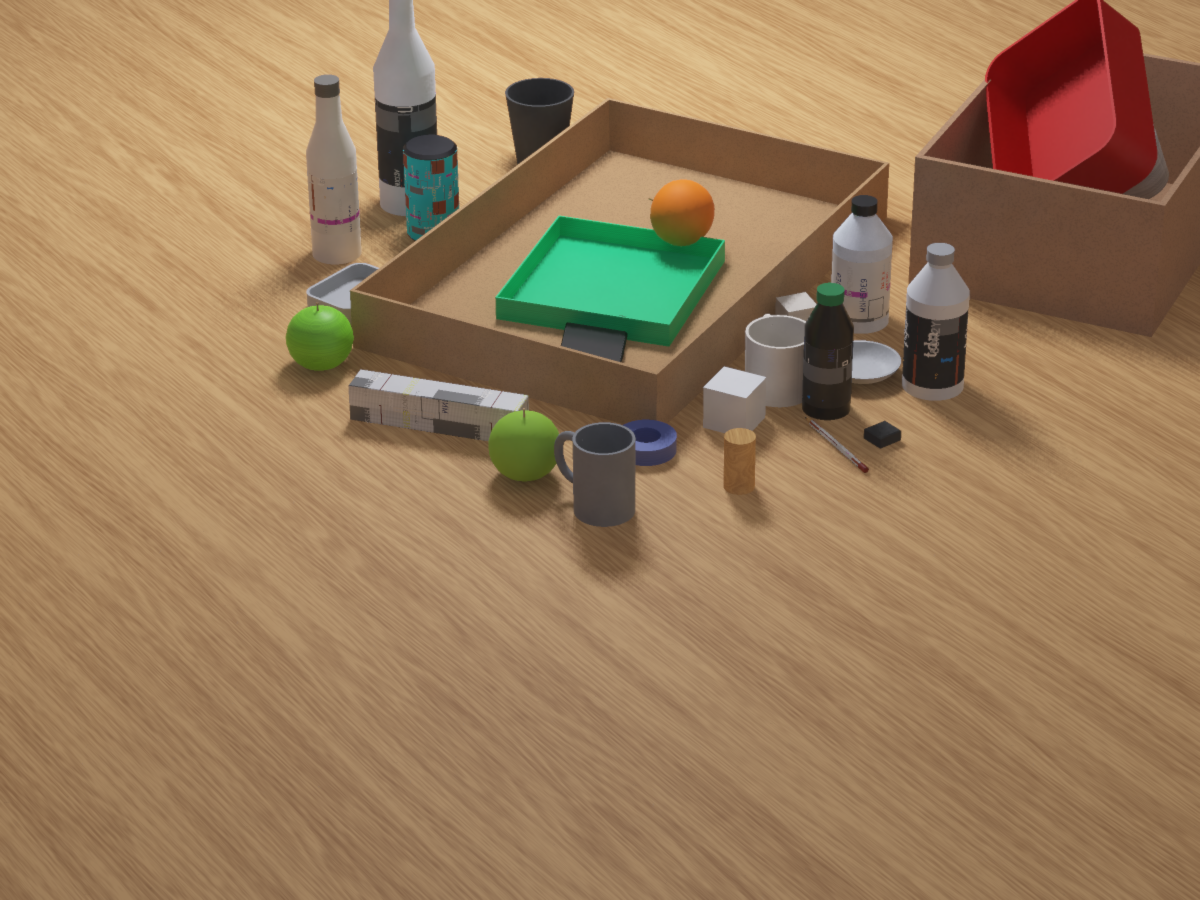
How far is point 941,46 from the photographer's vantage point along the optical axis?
412.5 cm

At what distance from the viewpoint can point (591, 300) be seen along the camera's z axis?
3.48 meters

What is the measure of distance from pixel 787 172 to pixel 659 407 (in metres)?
0.60

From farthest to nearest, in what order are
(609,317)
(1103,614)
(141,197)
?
1. (141,197)
2. (609,317)
3. (1103,614)

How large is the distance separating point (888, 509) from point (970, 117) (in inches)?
26.90

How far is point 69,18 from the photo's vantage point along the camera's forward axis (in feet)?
13.89

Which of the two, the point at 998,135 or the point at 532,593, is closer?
the point at 532,593

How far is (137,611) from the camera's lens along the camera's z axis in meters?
2.94

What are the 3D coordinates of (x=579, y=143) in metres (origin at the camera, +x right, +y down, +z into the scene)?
(-0.026, -0.392, 3.760)

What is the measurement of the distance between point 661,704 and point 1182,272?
1.03 metres

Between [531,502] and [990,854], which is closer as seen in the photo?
[990,854]

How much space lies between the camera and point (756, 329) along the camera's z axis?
3.30 metres

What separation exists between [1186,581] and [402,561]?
797 mm

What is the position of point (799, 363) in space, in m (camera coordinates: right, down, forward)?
(0.221, -0.096, 3.256)

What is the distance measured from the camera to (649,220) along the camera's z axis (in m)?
3.67

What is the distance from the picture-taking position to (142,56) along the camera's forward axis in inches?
162.04

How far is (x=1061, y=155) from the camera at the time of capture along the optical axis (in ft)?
11.65
